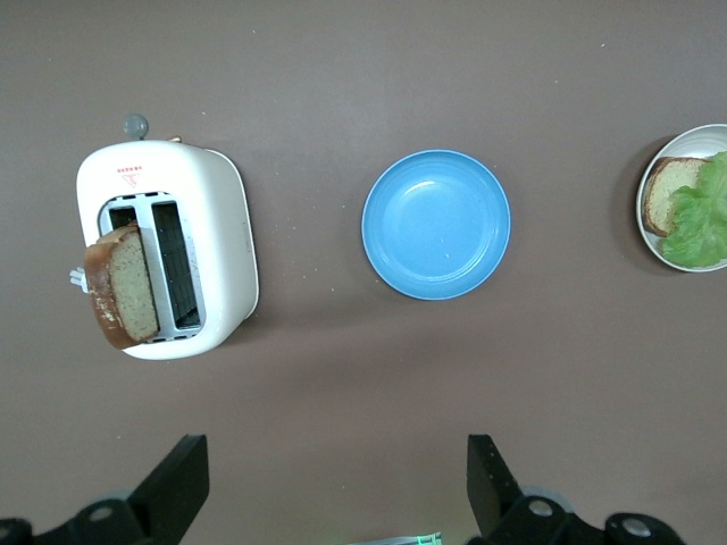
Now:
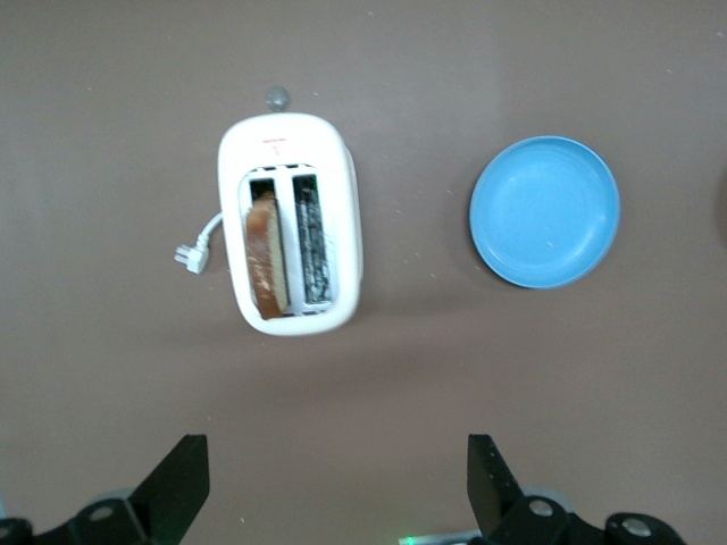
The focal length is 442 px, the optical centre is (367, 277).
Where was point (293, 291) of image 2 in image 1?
[162, 316]
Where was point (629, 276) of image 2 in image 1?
[528, 284]
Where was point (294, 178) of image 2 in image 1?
[154, 206]
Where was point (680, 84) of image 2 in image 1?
[566, 96]
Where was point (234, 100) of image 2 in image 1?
[121, 121]
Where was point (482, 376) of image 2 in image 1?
[387, 387]
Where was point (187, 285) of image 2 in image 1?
[87, 306]
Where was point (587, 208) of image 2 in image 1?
[481, 219]
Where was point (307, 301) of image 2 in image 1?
[178, 325]
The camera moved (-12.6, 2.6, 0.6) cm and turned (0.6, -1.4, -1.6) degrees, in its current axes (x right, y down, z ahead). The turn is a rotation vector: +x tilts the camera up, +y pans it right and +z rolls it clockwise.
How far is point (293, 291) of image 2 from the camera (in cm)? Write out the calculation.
Match in image 1: (162, 316)
Lens distortion: small
Corrected for the turn = (162, 316) rotated by (-0.6, 1.4, 1.6) degrees = (174, 315)
Shift in x = 174 − 293 = -119 px
Pixels from centre = 174 − 367 = -193 px
Depth = (focal length × move right − pixels from centre × move ahead) / shift = (442 × (-12.6) − (-193) × 0.6) / (-119) = (-5569.2 − (-115.8)) / (-119) = -5453.4 / (-119) = 45.8 cm
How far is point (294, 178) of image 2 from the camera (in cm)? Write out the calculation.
Match in image 1: (154, 206)
Lens distortion: small
Corrected for the turn = (154, 206) rotated by (-0.6, 1.4, 1.6) degrees = (169, 206)
Shift in x = 169 − 294 = -125 px
Pixels from centre = 169 − 367 = -198 px
Depth = (focal length × move right − pixels from centre × move ahead) / shift = (442 × (-12.6) − (-198) × 0.6) / (-125) = (-5569.2 − (-118.8)) / (-125) = -5450.4 / (-125) = 43.6 cm
